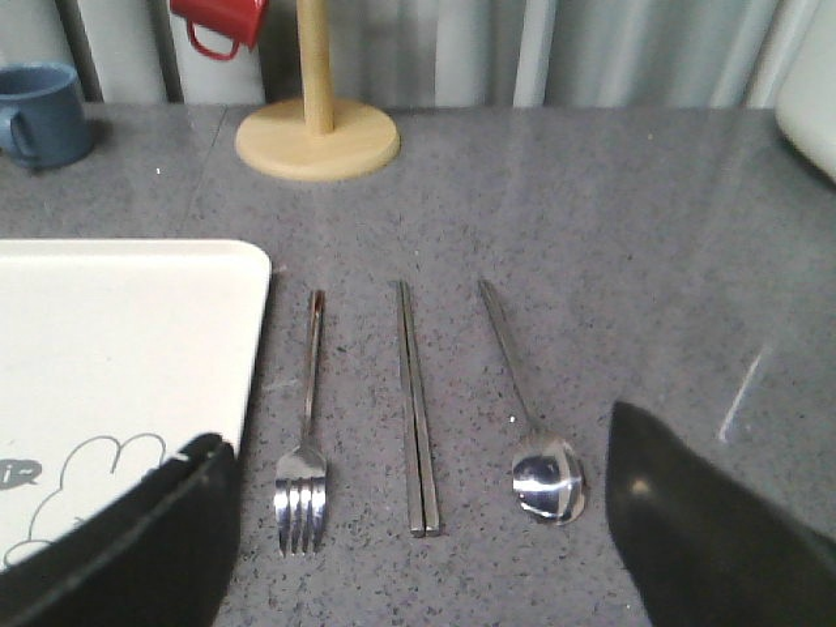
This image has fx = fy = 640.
To line the gripper up with the fork located at [301, 469], it needs to move 6.0 cm left.
Ignoring sideways offset, the fork located at [301, 469] is ahead of the fingertips along the gripper's axis by 17.0 cm.
Seen from the wrist camera, the shiny metal spoon located at [546, 470] is offset from the fingertips by 6.3 cm right.
Along the gripper's pointing direction, the shiny metal spoon located at [546, 470] lies ahead of the fingertips by 18.0 cm.
